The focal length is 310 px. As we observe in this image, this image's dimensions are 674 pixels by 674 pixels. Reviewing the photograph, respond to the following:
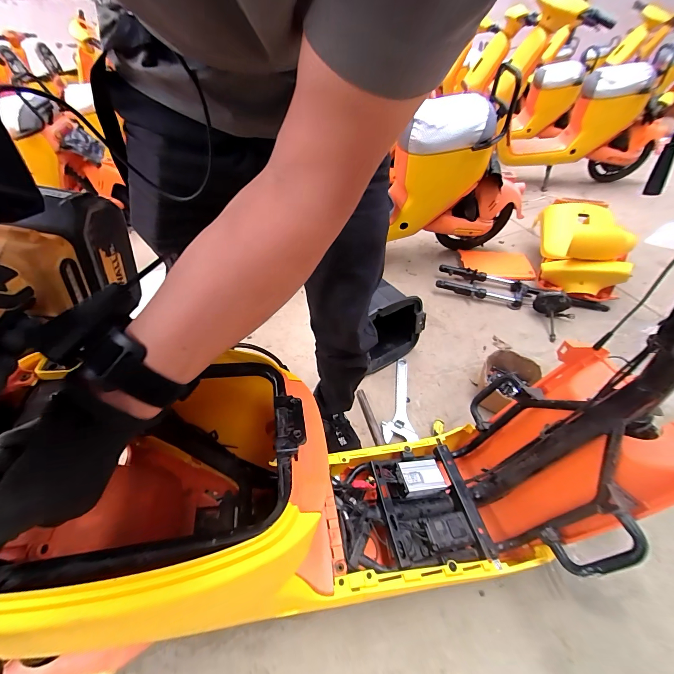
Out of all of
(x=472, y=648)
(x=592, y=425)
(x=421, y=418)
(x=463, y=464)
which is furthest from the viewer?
(x=421, y=418)

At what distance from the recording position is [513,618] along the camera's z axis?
60.5 cm

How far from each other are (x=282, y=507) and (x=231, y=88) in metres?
0.44

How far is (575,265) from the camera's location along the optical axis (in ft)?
4.31

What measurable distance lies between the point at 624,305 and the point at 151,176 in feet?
5.61

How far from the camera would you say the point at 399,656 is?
57.4 centimetres

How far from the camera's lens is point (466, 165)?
124.8 cm

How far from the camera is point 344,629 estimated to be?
607mm

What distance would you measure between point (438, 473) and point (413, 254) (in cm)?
127.2

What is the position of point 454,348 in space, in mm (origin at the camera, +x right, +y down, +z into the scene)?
(456, 44, 1191)

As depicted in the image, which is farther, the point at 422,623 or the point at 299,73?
the point at 422,623

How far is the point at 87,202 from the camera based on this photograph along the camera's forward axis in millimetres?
253

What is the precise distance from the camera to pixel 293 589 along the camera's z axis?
0.44 metres

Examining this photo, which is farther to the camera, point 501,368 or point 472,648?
point 501,368

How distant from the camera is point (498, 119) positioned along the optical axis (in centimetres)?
119.7

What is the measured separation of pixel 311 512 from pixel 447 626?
0.55m

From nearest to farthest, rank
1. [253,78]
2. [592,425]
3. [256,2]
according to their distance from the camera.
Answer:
[256,2] → [253,78] → [592,425]

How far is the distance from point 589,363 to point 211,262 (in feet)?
2.46

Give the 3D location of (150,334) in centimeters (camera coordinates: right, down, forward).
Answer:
(-12.6, -0.2, 20.7)

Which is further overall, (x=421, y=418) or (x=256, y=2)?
(x=421, y=418)

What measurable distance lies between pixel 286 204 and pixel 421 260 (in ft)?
5.07

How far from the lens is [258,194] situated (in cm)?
22.2

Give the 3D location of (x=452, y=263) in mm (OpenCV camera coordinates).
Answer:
(605, -383, 1598)
